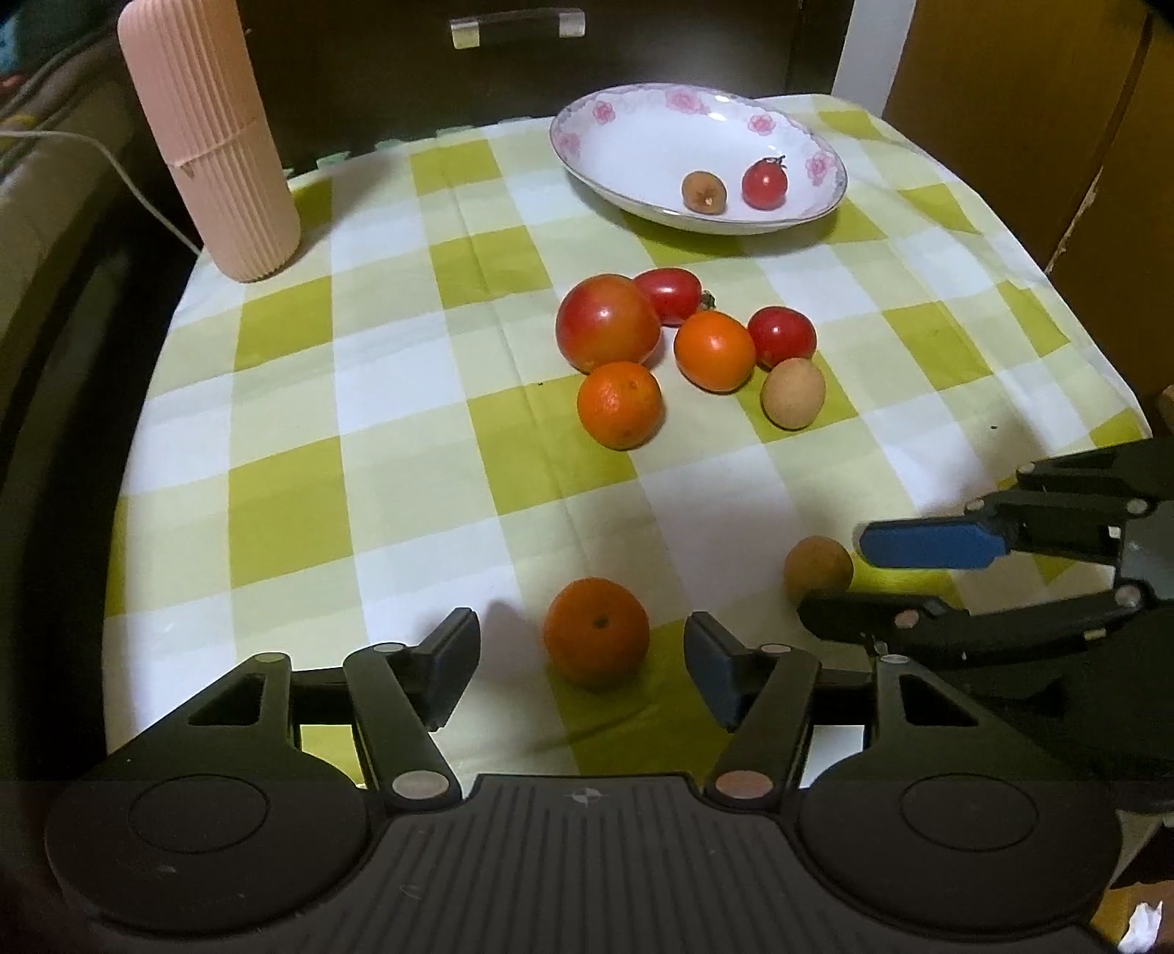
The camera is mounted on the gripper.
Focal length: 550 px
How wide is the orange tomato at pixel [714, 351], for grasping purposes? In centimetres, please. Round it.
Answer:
4cm
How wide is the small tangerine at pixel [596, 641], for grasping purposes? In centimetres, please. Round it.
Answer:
3cm
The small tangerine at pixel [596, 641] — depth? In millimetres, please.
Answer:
151mm
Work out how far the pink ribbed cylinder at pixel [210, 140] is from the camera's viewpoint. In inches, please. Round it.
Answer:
7in
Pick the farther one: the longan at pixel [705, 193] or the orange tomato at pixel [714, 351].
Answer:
the longan
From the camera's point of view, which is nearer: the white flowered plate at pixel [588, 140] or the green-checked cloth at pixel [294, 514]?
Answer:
the green-checked cloth
